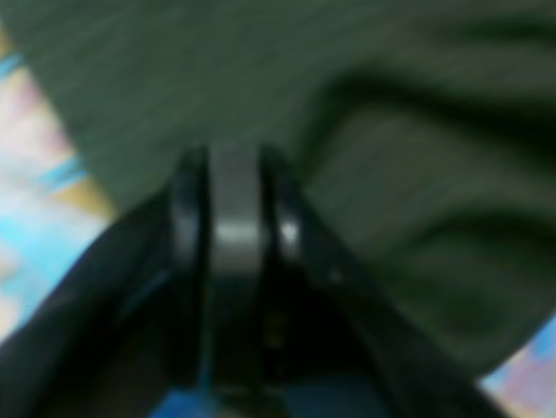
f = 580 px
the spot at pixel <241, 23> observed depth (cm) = 16.4
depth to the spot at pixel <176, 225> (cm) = 9.1
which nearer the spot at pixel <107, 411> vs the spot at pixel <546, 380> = spot at pixel <107, 411>
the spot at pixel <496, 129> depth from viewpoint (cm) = 16.2
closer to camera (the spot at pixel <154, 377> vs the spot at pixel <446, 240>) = spot at pixel <154, 377>
